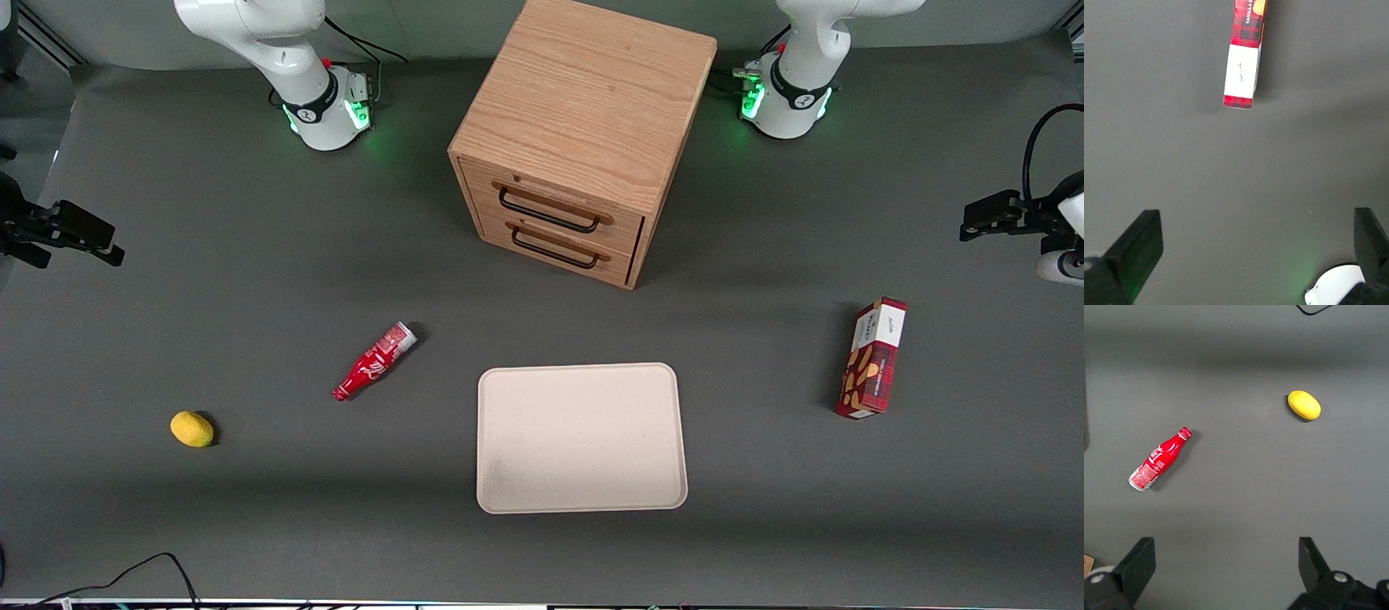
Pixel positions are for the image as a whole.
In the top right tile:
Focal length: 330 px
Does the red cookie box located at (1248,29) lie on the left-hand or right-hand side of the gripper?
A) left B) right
A) left
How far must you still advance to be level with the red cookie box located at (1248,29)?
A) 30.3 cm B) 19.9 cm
A) 30.3 cm
